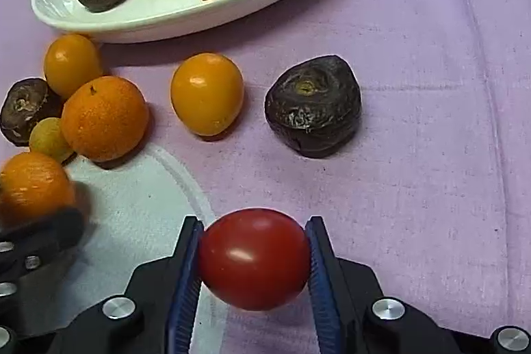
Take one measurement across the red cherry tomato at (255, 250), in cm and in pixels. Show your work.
Real size ~ 2.8 cm
Edges: (255, 207), (255, 311)
Size in the image = 311 - 207 = 104 px
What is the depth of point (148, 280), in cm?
8.8
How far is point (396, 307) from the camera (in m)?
0.07
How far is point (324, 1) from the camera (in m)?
0.26
